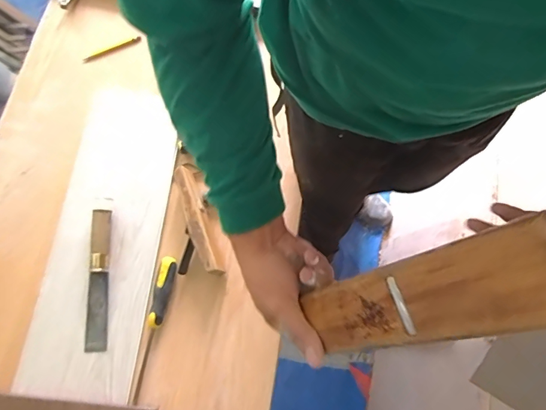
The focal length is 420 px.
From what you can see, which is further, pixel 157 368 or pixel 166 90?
pixel 157 368

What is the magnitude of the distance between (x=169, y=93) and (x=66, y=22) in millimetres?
664

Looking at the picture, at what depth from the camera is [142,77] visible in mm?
831

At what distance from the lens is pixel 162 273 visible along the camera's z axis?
0.689m

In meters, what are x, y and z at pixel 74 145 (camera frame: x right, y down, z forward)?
(-0.391, -0.117, 0.822)

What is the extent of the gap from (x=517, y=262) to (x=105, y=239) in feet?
2.074

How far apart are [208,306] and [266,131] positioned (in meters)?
0.387

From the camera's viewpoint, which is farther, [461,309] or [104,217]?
[104,217]

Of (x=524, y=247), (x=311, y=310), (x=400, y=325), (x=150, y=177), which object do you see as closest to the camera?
(x=524, y=247)

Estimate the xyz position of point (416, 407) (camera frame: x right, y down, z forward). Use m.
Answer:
(0.338, 0.476, 0.979)

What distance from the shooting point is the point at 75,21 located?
0.878 meters

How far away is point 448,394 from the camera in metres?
0.909

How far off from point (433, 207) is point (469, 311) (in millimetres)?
941

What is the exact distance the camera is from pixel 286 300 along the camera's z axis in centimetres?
42.7

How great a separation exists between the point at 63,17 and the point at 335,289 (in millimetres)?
841

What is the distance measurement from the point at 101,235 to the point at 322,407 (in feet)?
2.838

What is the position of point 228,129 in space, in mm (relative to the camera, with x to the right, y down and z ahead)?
(-42, -71, 390)

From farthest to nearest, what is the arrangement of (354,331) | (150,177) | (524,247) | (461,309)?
1. (150,177)
2. (354,331)
3. (461,309)
4. (524,247)

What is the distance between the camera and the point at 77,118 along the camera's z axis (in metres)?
0.830

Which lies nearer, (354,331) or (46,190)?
(354,331)

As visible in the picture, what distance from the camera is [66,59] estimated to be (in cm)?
85.1

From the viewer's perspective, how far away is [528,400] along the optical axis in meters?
0.693

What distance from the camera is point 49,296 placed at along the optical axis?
2.305 ft
